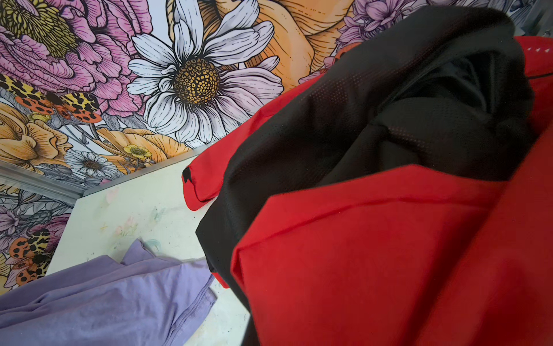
Prompt: the depth at the spot at (122, 144)? Tell me briefly.
Response: Estimated at 19.8 in.

Prompt: In the actual world, the spot at (277, 52) is how far from the spot at (122, 144)? Tell me briefly.
Response: I'd say 17.6 in.

Prompt: Along the viewing direction, how far away is the spot at (277, 52)? Tell me briefly.
Response: About 13.2 in.

Prompt: How far off is the spot at (143, 130) from whoever took this picture? Tell me briefly.
Response: Maybe 18.4 in.

Prompt: is the spot at (140, 332) behind the spot at (167, 116) depth-wise
Response: Nope.

Prompt: What is the distance between the camera and the spot at (134, 82)? Tell me briefly.
Response: The depth is 14.4 in.

Prompt: From the viewpoint of this shot, is the spot at (235, 116) under 30 in away?
Response: Yep.

Prompt: Estimate the true distance between the spot at (167, 116) and the spot at (143, 130). Tell me briefly.
Response: Looks like 3.3 in.

